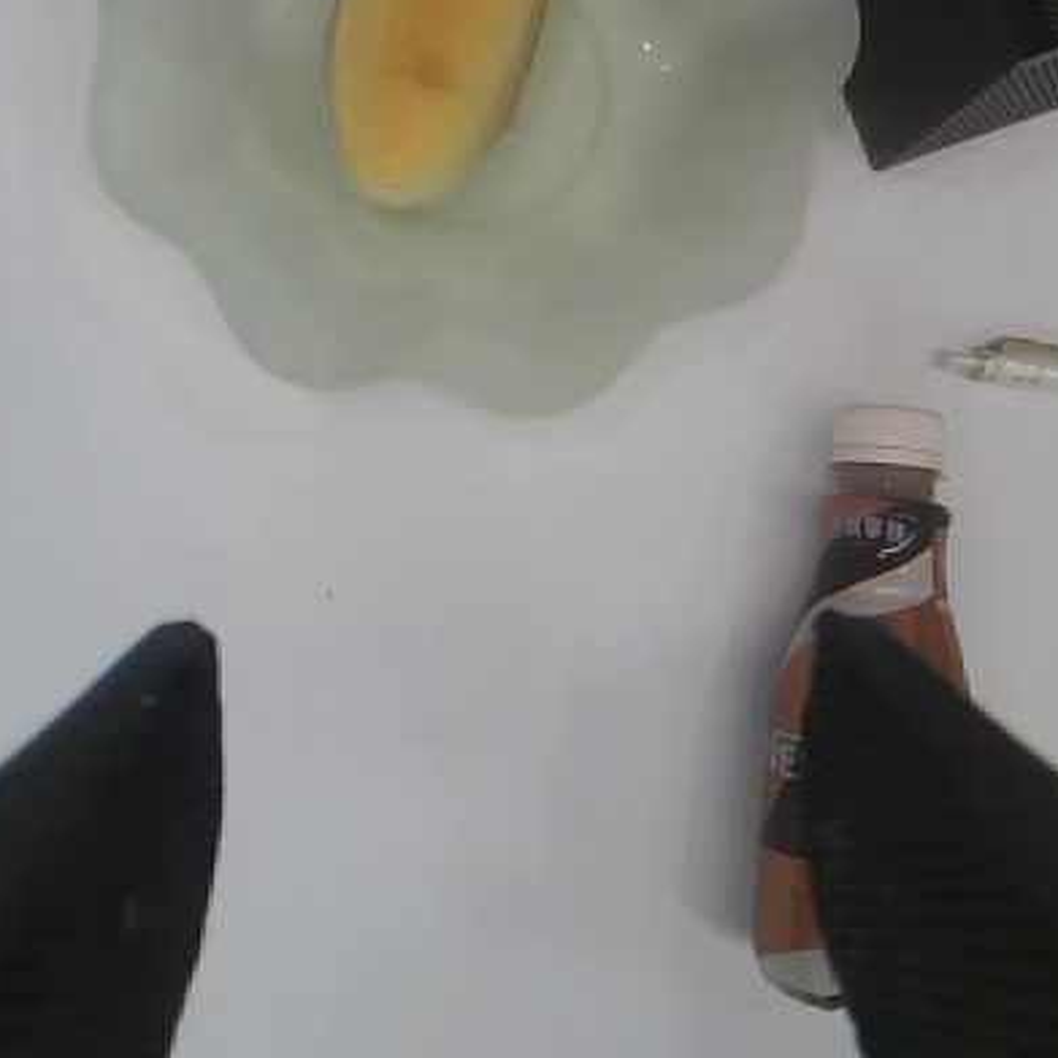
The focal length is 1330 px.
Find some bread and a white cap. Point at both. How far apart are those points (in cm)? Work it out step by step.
Bread: at (437, 28), depth ≈ 36.1 cm
White cap: at (875, 434), depth ≈ 38.3 cm
Offset in the image plane ≈ 16.7 cm
Depth offset = 38.3 - 36.1 = 2.2 cm
Distance = √(offset in the image plane² + depth offset²) = √(16.7² + 2.2²) = 16.8 cm
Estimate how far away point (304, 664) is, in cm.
40.6
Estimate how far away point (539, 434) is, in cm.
41.8
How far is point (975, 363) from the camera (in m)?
0.42
